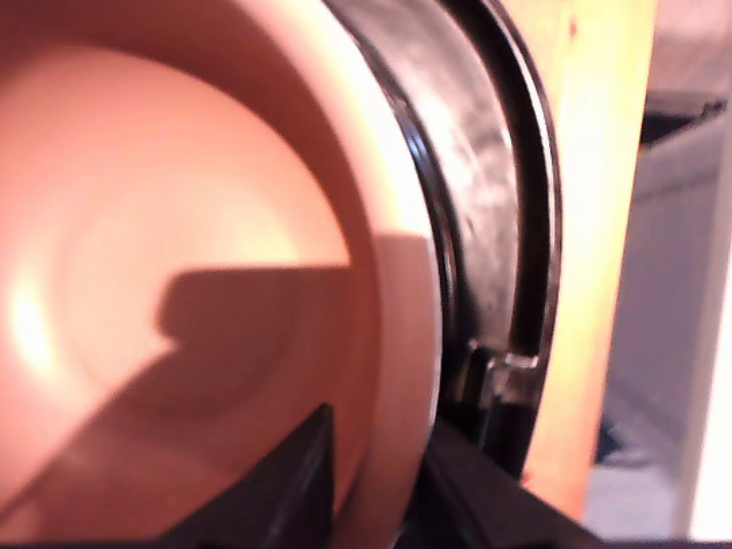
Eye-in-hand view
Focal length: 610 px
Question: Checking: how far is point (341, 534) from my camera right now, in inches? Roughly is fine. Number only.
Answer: 4

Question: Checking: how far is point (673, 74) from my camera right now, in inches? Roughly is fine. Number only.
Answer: 47

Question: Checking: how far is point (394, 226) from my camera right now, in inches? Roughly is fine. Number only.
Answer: 4

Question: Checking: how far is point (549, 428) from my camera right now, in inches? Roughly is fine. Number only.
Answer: 13

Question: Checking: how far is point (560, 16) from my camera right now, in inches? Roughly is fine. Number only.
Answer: 13

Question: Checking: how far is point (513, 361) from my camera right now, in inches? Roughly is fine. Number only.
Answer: 6

